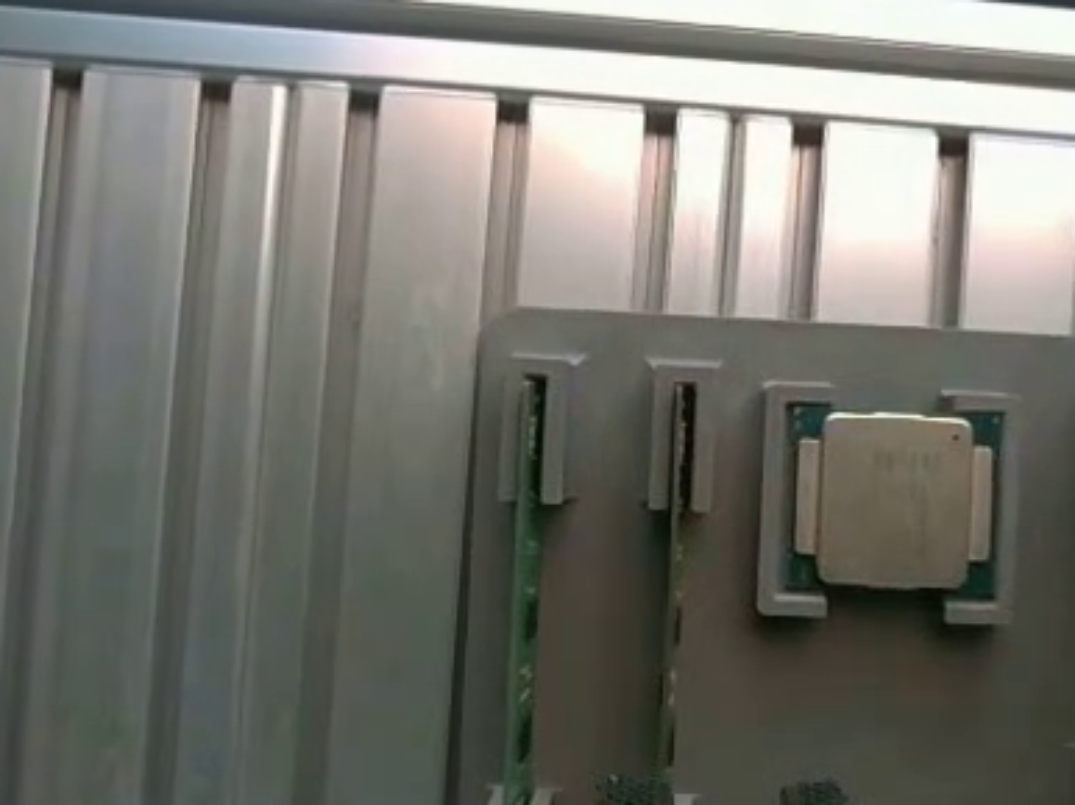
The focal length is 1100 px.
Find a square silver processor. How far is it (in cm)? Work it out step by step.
Position in the image: (892, 511)
Endpoints: (892, 589), (899, 416)
Span in the image = sqrt((899 - 892)**2 + (589 - 416)**2) = 173 px
Actual span ~ 4.3 cm
Distance from the camera = focal length * actual span / span in the image = 1100 * 4.3 / 173 = 27.3 cm
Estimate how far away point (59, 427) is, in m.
0.29
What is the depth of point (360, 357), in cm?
29.0
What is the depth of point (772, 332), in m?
0.29
